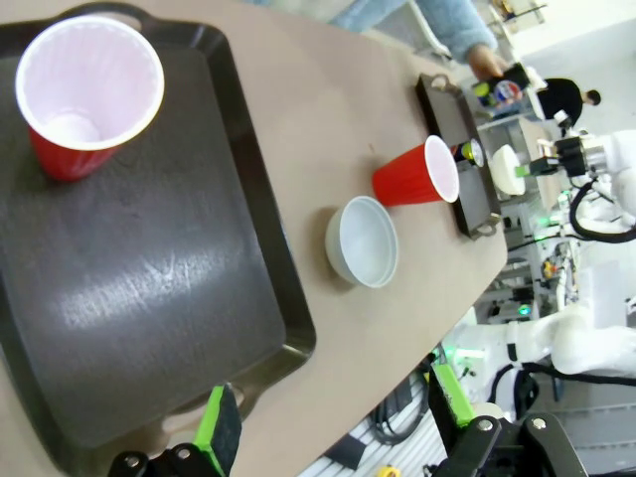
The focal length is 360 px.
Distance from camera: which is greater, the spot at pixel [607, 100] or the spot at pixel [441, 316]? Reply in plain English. The spot at pixel [607, 100], by depth.
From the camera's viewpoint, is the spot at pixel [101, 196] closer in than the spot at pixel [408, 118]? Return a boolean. True
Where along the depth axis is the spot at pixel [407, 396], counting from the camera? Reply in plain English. Approximately 768 millimetres.
